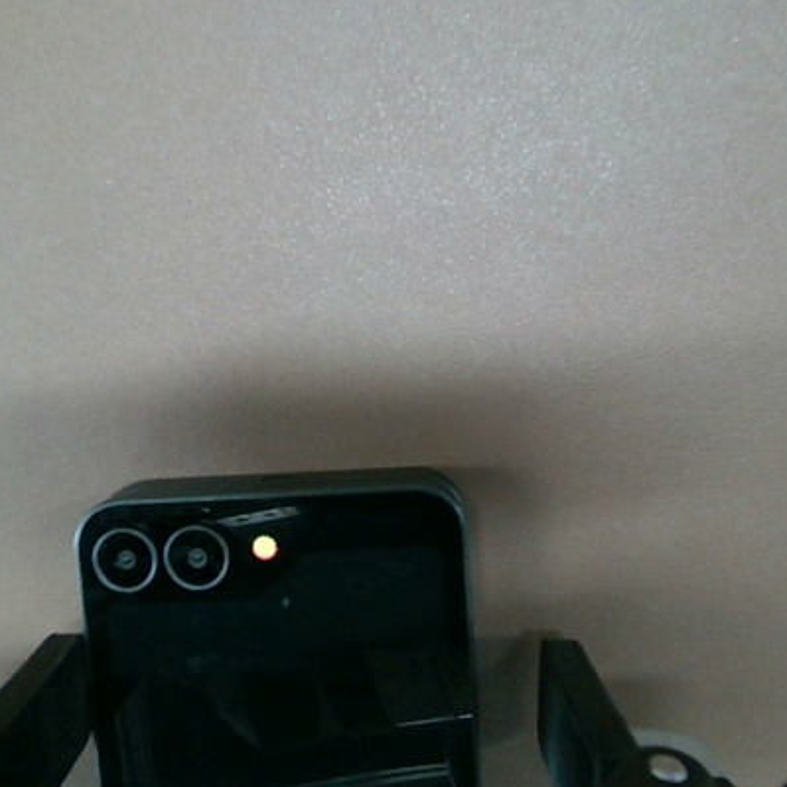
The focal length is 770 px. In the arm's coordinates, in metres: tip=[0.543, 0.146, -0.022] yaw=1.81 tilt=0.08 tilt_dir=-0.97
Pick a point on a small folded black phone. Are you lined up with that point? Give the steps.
Small folded black phone: at (283, 655)
Where the gripper would land: (317, 654)
Offset right in the image ≈ -0.002 m
Offset up in the image ≈ 0.012 m
Image right, in the arm's axes = (cos(yaw), sin(yaw)) = (cos(1.81), sin(1.81)) = (-0.237, 0.972)
Image up, in the arm's axes = (-sin(yaw), cos(yaw)) = (-0.972, -0.237)
Move = offset right · image right + offset up · image up = -0.002 · (-0.237, 0.972) + 0.012 · (-0.972, -0.237) = (-0.011, -0.005) m
Goal = tip + move = (0.543, 0.146) + (-0.011, -0.005) = (0.532, 0.141) m
Length of the move = √((-0.011)² + (-0.005)²) = 0.012 m
Lined up (within 0.02 m)? 0.012 < 0.02, so yes
